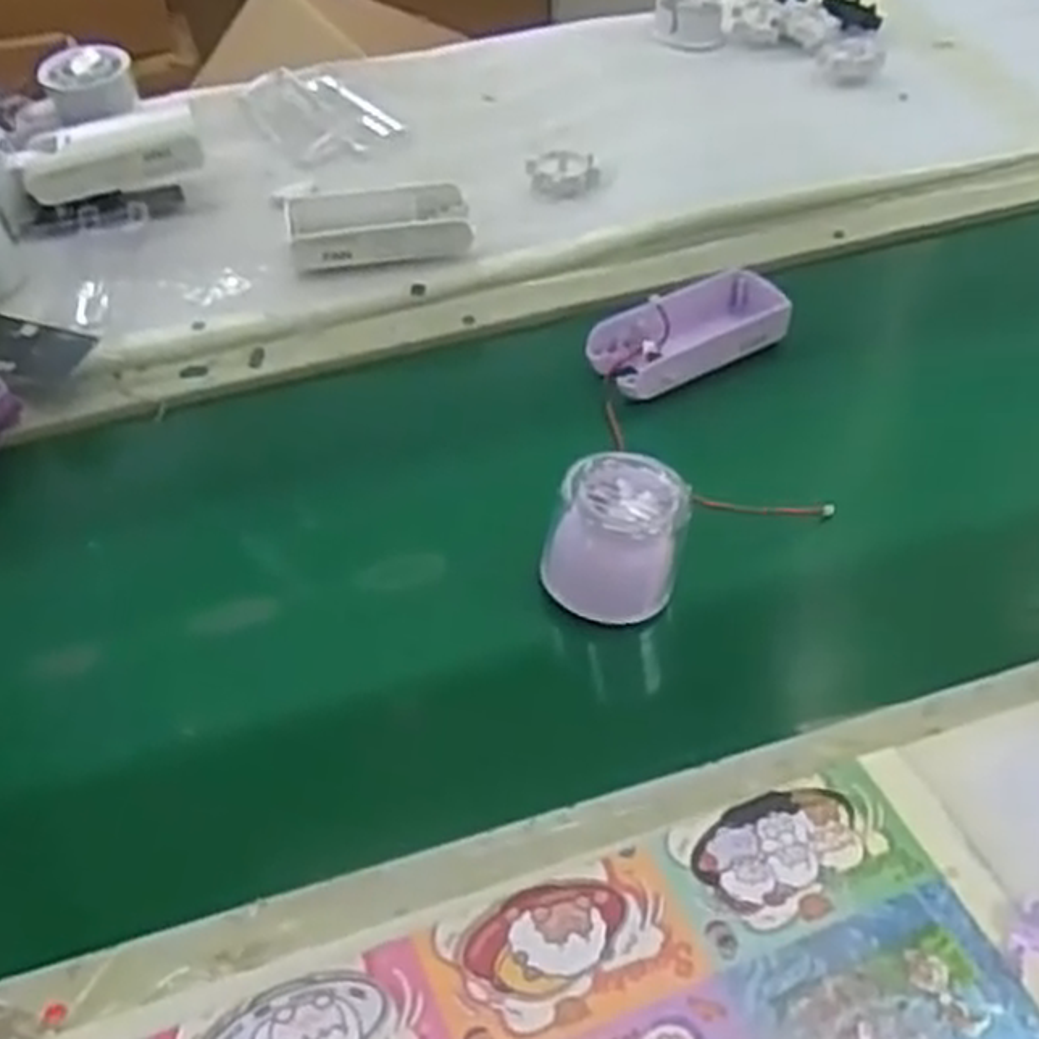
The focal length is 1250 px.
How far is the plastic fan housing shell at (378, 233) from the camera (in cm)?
73.9
